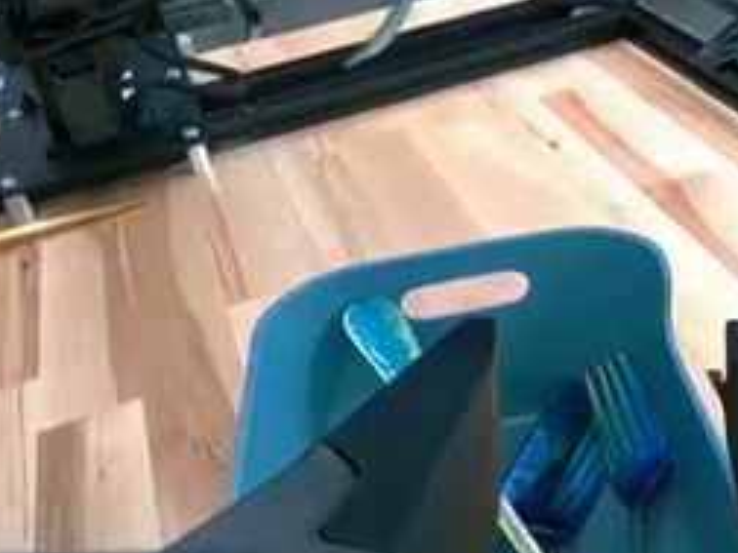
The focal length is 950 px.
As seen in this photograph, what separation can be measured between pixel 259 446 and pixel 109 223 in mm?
312

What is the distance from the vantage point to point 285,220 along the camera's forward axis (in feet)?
1.79

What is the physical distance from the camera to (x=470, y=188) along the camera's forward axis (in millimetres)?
533

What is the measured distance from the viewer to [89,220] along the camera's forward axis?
0.58m

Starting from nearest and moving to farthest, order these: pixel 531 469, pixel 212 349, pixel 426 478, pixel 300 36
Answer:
1. pixel 426 478
2. pixel 531 469
3. pixel 212 349
4. pixel 300 36

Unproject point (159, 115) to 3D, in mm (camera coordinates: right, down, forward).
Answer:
(-130, -103, 626)

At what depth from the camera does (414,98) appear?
2.108 ft

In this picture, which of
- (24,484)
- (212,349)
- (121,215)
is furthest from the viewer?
(121,215)

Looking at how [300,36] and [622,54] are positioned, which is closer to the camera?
[622,54]

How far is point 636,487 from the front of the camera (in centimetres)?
32.9

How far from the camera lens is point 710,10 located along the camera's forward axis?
8.866ft

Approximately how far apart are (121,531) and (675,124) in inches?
14.49

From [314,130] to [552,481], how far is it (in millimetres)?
350

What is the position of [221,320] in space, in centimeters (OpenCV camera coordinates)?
(-6.8, 2.0, 47.9)

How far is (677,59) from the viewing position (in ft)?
1.99

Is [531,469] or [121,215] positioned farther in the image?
[121,215]

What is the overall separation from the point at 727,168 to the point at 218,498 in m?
0.31

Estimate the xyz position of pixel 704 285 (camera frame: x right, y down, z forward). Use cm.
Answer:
(15.5, 0.5, 42.5)

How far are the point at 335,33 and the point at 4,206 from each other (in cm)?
27.5

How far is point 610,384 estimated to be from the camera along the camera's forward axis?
352 mm

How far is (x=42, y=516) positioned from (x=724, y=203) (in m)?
0.34

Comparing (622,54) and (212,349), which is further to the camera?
(622,54)

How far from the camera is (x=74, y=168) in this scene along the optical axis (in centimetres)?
59.9
